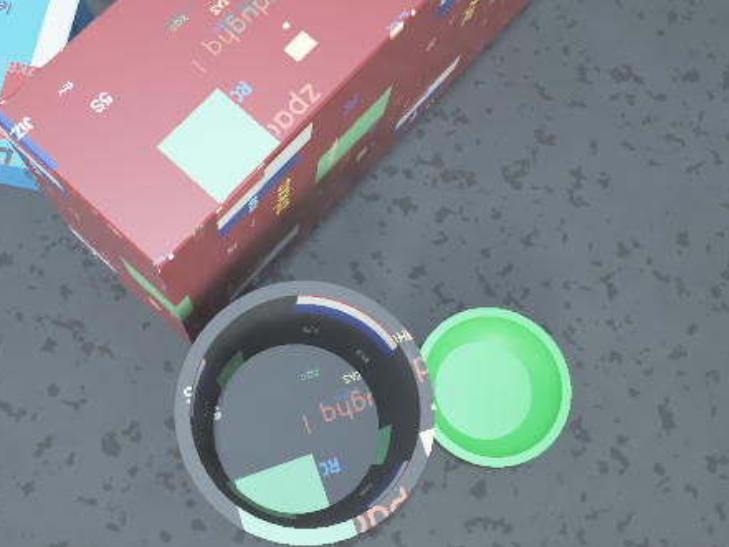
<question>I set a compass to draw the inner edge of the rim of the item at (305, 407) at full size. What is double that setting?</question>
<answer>7.2cm.</answer>
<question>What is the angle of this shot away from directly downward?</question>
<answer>15°.</answer>
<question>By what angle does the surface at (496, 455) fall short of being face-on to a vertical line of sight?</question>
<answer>63°.</answer>
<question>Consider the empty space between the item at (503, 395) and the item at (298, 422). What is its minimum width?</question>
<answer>0.9cm.</answer>
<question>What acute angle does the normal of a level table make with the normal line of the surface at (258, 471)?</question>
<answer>0°.</answer>
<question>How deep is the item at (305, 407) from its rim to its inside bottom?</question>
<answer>7.9cm.</answer>
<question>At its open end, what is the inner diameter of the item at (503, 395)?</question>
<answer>5.5cm.</answer>
